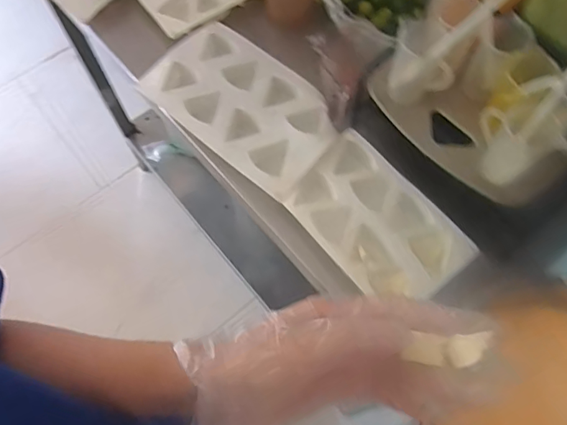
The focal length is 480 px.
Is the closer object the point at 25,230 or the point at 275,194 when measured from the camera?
the point at 275,194

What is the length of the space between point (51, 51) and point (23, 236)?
73.8 centimetres

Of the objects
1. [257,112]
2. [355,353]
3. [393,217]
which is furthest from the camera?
[257,112]

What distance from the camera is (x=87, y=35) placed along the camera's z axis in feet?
2.424

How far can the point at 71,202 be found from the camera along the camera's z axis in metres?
1.469

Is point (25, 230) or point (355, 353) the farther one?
point (25, 230)

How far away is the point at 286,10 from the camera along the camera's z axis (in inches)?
30.43

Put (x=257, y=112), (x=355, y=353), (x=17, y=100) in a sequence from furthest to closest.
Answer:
(x=17, y=100), (x=257, y=112), (x=355, y=353)

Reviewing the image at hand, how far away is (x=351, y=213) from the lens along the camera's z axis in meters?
0.598

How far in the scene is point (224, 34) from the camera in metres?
0.710

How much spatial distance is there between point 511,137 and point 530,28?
0.118 metres

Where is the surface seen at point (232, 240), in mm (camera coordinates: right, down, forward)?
(-149, 80, 1395)

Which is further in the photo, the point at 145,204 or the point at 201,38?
the point at 145,204

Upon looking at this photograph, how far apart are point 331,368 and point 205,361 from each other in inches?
2.81

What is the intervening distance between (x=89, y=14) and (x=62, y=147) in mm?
922

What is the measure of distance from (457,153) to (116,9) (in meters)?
0.563

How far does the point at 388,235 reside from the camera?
0.587 m

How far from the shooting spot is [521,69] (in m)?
0.498

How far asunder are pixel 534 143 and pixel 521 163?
2.5 cm

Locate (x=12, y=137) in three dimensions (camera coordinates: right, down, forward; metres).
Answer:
(-0.903, -0.249, 1.597)

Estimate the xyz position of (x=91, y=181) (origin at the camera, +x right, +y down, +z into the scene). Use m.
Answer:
(-0.599, -0.096, 1.501)

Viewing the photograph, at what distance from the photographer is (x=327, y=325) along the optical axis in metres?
0.265

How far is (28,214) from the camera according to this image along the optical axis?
1.459 meters
